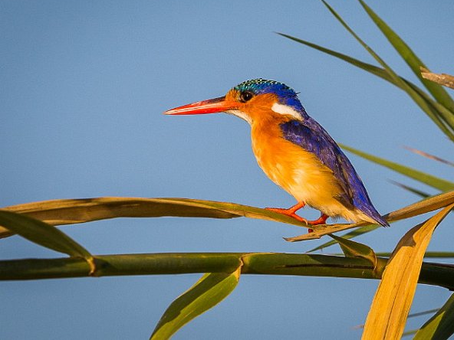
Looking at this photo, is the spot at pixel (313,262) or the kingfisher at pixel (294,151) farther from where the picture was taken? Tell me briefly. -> The kingfisher at pixel (294,151), by depth.
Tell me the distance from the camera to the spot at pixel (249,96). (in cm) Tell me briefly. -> Roughly 56.8 cm from the viewpoint.
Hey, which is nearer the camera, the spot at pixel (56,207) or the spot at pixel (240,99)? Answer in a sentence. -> The spot at pixel (56,207) is the nearer one.
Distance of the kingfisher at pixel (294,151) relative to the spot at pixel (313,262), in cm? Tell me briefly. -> roughly 16.8 cm
